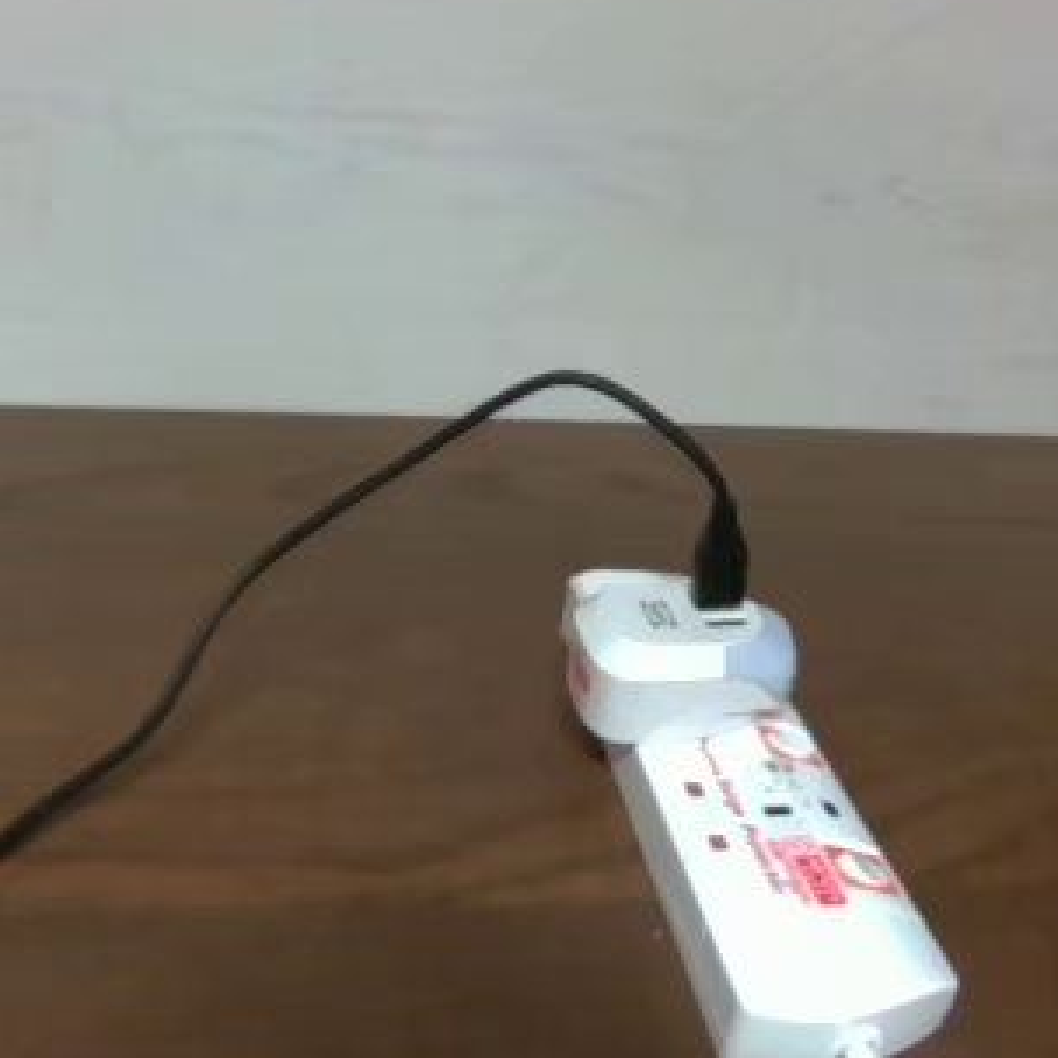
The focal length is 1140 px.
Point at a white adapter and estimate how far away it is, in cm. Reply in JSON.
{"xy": [822, 972], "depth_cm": 28.4}
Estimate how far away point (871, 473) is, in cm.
62.2
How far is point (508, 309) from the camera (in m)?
0.607
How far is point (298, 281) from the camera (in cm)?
58.4
